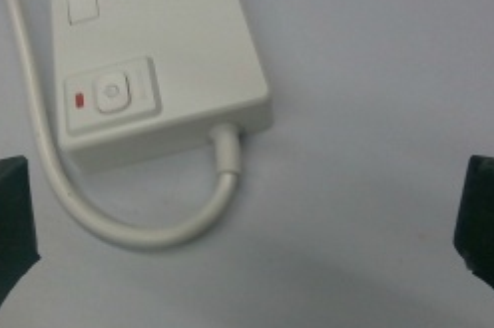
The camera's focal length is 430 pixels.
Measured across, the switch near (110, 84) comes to 1.3 centimetres.
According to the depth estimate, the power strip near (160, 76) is 17.5 centimetres from the camera.
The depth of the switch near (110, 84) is 17.4 centimetres.
